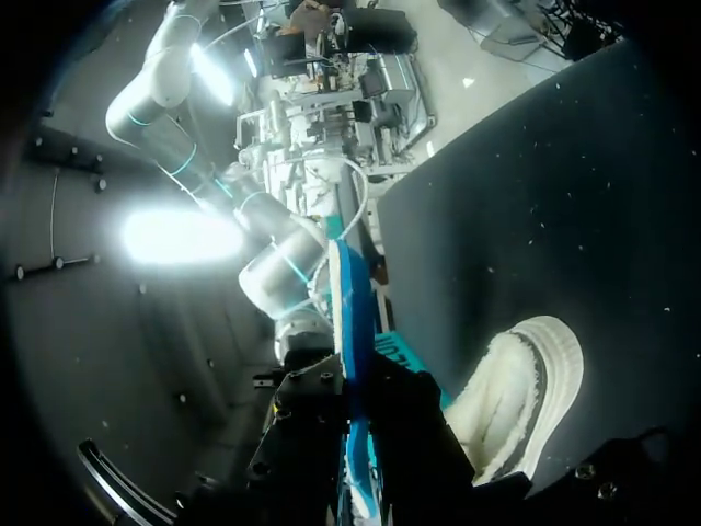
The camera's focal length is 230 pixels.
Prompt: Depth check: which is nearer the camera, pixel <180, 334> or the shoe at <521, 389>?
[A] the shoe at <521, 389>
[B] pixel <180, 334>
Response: A

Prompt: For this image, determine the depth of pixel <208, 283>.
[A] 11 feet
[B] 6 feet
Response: A

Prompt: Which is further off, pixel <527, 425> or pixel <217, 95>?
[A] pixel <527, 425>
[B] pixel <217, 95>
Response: B

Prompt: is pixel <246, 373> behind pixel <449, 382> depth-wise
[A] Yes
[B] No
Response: A

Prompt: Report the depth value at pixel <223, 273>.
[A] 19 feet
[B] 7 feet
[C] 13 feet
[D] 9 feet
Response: C

